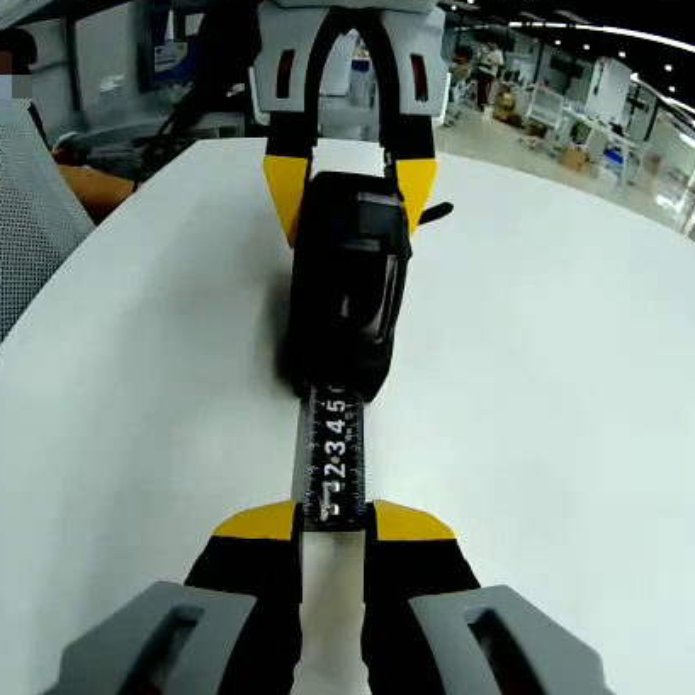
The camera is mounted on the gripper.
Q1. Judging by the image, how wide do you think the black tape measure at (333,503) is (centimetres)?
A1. 2.1 centimetres

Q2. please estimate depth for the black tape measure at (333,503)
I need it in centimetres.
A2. 12.1 centimetres

